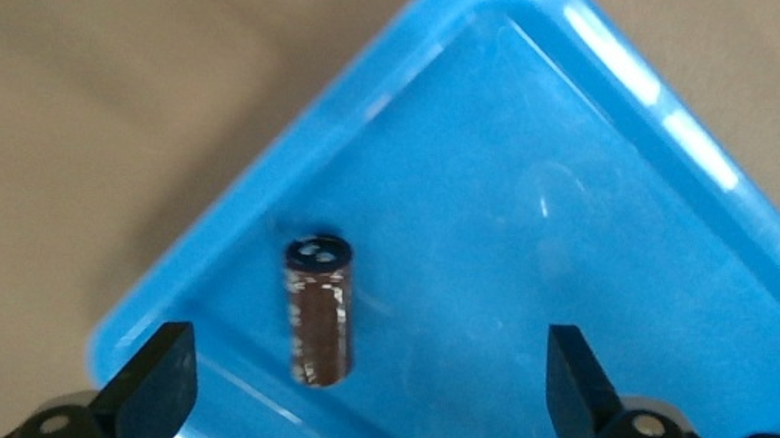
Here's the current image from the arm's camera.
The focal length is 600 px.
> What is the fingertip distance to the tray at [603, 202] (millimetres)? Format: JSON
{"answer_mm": 138}
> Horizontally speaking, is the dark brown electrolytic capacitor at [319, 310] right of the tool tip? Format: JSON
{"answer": false}
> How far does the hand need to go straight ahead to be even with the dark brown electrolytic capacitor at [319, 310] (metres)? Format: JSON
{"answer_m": 0.082}
